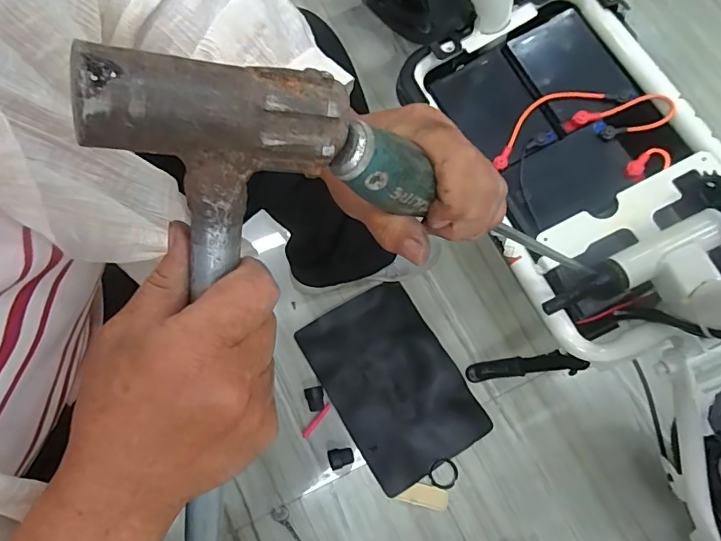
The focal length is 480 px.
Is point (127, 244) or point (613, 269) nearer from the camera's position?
point (127, 244)

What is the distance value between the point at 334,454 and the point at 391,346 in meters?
0.190

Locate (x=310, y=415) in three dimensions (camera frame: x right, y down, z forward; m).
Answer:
(-0.078, 0.227, 0.737)

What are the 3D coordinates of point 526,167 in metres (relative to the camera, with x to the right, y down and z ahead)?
(0.199, -0.122, 0.602)

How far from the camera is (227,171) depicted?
0.619 ft

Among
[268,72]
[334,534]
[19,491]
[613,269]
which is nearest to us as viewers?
[268,72]

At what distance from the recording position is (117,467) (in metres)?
0.185

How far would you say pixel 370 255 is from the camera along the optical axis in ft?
2.326

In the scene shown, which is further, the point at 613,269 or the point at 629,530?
the point at 629,530

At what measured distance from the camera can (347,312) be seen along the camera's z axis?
31.44 inches

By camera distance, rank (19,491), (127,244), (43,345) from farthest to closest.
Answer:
(127,244)
(43,345)
(19,491)

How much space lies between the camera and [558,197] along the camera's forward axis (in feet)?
1.893

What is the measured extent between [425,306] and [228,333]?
2.093 feet

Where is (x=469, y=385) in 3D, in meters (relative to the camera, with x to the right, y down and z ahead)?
(0.171, 0.183, 0.762)

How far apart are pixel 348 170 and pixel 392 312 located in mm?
599

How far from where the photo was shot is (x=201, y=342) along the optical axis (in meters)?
0.180

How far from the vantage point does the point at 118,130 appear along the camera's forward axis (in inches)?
6.41

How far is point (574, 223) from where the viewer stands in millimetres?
561

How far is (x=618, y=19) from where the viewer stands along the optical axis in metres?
0.637

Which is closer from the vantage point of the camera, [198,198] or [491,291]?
[198,198]

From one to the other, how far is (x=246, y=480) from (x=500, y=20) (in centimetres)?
72.8

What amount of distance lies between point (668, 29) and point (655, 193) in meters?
0.714

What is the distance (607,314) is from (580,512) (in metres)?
0.342
